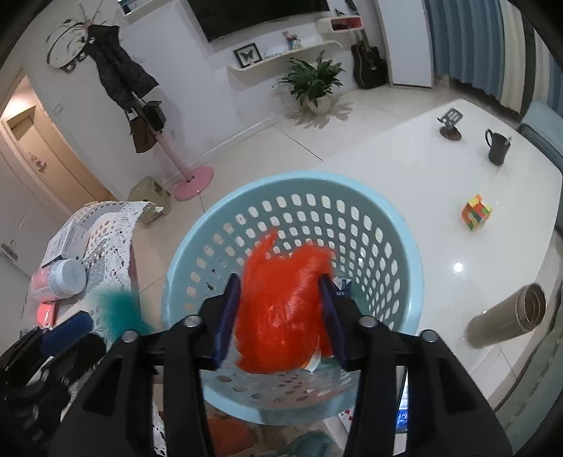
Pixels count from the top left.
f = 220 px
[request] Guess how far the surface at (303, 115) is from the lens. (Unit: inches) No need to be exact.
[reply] About 66 in.
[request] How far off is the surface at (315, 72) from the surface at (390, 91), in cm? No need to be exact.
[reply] Roughly 89 cm.
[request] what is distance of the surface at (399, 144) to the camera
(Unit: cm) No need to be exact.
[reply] Roughly 59 cm.
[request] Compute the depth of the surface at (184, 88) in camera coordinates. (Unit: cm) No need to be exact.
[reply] Maybe 123 cm.
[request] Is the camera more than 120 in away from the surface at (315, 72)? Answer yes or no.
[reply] no
